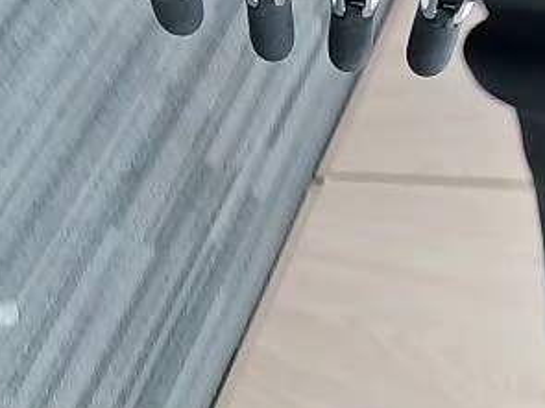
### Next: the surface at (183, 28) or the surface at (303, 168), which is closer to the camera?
the surface at (183, 28)

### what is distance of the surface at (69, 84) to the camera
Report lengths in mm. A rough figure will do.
around 694 millimetres

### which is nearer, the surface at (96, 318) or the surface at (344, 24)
the surface at (344, 24)

